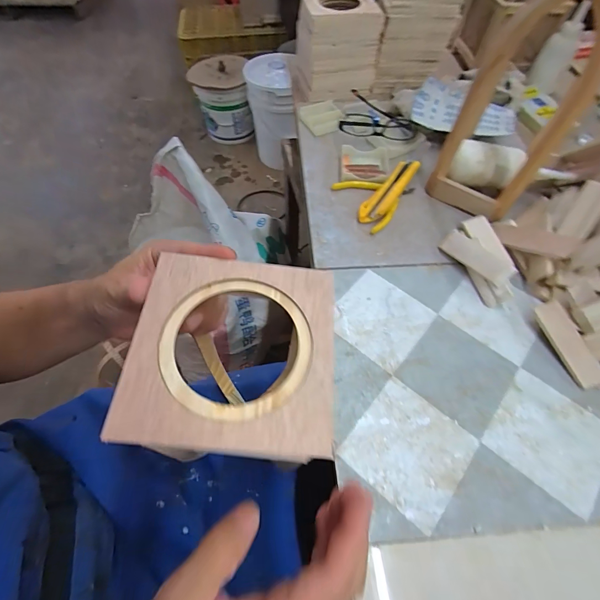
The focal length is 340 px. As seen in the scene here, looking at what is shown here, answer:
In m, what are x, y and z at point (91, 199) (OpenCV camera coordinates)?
(-1.025, -0.496, 1.647)

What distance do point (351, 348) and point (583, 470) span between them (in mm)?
254

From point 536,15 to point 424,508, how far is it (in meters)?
0.495

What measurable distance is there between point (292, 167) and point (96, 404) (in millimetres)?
512

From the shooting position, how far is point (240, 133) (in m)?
1.665

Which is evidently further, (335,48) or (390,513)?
(335,48)

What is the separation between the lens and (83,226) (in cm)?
164.2

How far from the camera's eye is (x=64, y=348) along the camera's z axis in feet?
1.111

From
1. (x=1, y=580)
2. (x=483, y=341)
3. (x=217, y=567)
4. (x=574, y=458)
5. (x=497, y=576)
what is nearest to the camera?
(x=217, y=567)

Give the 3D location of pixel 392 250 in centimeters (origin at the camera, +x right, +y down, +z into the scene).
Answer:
(12.9, -6.9, 47.2)

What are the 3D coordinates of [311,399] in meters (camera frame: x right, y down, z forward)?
(0.007, 0.059, 0.199)

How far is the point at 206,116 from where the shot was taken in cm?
163.5

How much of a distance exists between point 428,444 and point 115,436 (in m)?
0.291

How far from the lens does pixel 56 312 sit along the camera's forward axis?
306mm

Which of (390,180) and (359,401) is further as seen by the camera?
(390,180)

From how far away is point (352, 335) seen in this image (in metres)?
0.402

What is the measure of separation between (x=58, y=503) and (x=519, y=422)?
0.466 m

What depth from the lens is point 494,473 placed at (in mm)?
330

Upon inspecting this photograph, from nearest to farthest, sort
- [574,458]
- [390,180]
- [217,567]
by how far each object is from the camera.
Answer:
1. [217,567]
2. [574,458]
3. [390,180]

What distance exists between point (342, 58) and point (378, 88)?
10.9cm

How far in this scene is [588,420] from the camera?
36.0cm

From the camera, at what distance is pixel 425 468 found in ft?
1.082

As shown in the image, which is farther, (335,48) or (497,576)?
(335,48)
